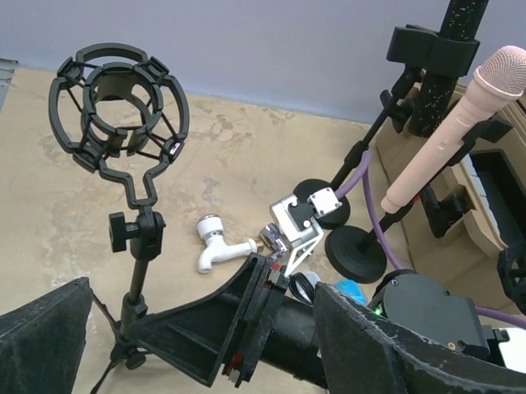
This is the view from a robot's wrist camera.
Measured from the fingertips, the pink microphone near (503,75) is 39.4 cm away.
